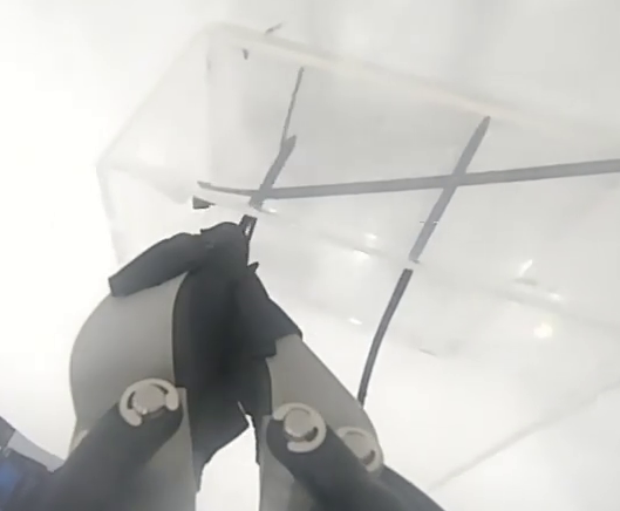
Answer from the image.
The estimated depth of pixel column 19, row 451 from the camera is 482 centimetres.
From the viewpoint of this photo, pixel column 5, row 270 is 24 centimetres away.
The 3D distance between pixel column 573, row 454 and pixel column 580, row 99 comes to 15 centimetres.
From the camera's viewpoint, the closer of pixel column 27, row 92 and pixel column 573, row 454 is pixel column 27, row 92.
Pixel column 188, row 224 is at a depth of 17 centimetres.
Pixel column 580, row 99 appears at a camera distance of 11 centimetres.
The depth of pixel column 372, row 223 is 14 centimetres.
